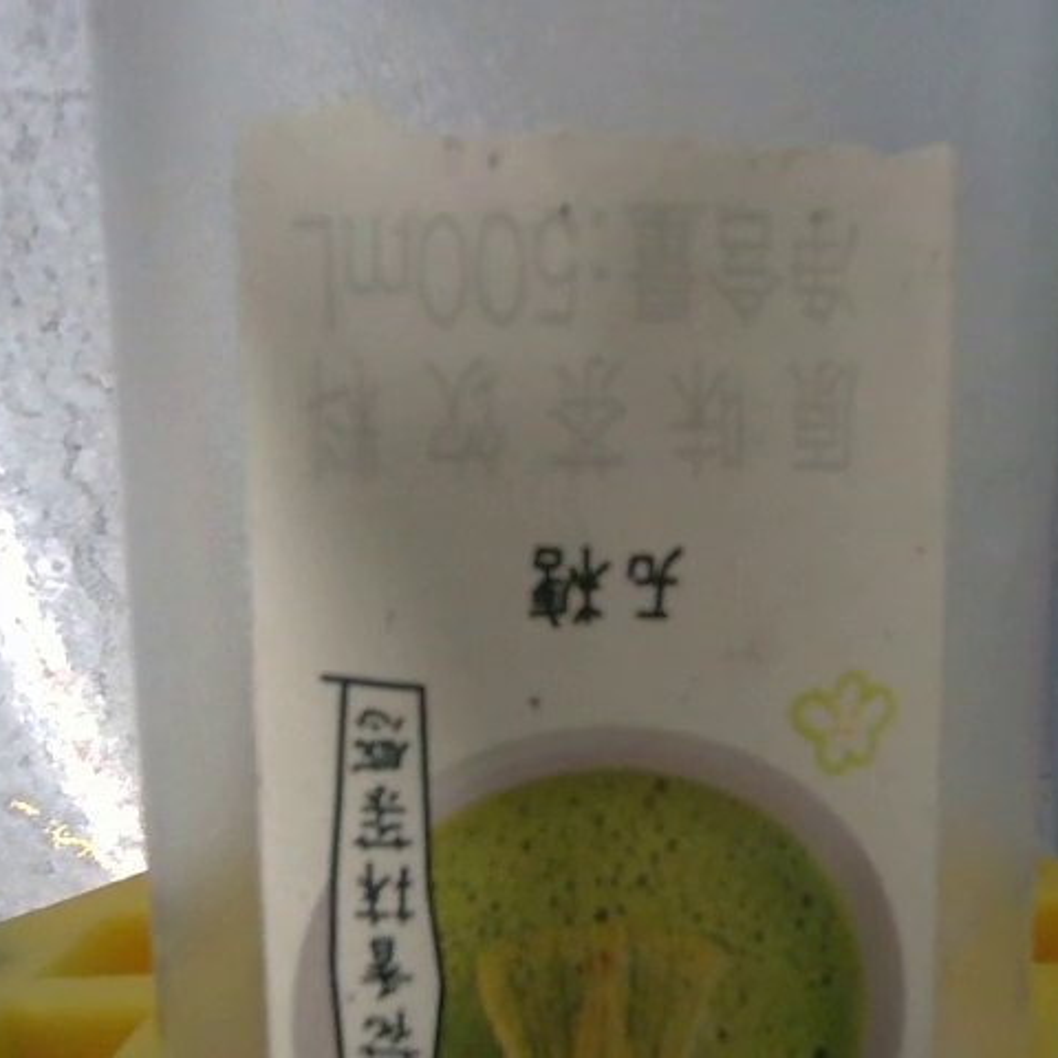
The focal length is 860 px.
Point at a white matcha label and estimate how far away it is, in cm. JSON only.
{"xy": [600, 406], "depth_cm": 5.0}
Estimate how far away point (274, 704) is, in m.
0.052
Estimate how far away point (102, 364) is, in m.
0.094
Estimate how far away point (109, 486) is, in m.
0.095
